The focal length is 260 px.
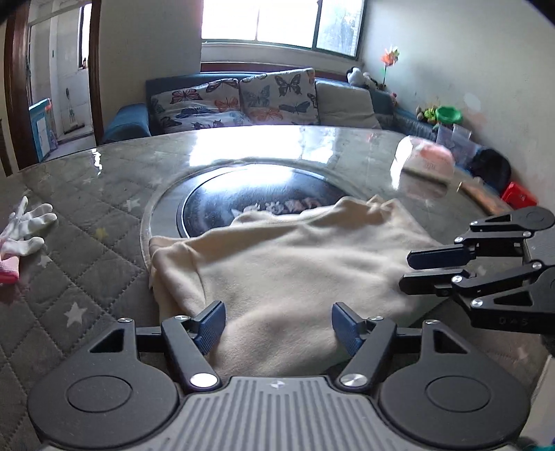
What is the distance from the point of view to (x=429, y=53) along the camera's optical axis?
1.713 meters

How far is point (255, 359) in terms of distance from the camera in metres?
0.135

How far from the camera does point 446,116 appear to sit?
1.747 metres

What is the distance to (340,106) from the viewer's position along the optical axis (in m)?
1.913

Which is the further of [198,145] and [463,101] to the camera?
[463,101]

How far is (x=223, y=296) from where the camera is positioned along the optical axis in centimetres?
17.2

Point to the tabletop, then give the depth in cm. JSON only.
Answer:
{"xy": [104, 215], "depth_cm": 25.9}

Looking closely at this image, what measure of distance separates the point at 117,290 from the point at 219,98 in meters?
1.711

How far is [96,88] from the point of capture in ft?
4.059

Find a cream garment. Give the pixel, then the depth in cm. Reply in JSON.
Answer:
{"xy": [284, 264], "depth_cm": 20.5}

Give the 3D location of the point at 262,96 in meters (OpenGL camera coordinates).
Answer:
(-0.125, 1.074, -1.662)

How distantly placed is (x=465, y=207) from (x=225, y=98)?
1658 millimetres

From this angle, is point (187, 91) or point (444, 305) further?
point (187, 91)

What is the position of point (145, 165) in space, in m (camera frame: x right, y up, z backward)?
(-0.218, 0.127, -0.365)

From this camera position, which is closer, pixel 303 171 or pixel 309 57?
pixel 303 171

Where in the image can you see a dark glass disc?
(222, 205)

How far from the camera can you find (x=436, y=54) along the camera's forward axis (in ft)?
5.420

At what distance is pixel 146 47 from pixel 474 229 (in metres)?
2.059

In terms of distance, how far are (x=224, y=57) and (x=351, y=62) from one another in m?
1.583

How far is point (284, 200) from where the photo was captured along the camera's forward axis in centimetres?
32.7
